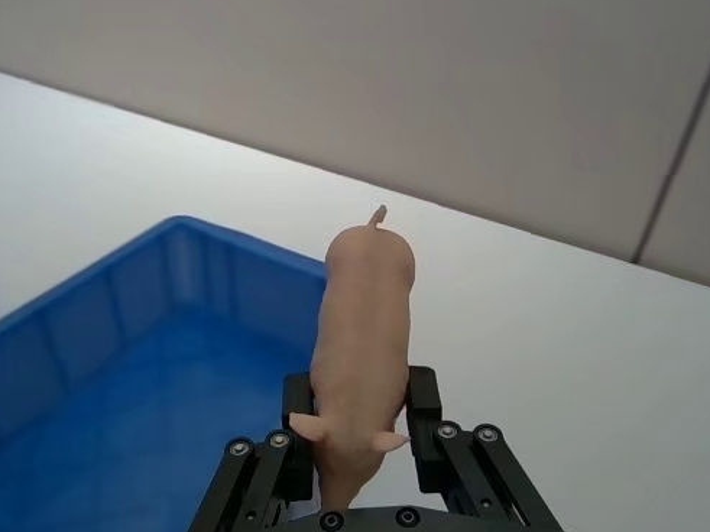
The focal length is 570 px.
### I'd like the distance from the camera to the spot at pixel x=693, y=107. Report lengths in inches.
about 17.2 inches

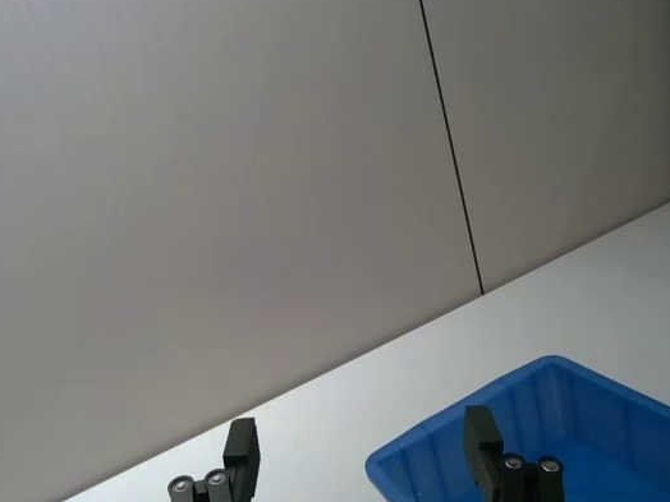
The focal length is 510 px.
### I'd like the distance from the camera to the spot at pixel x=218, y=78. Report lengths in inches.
about 19.9 inches

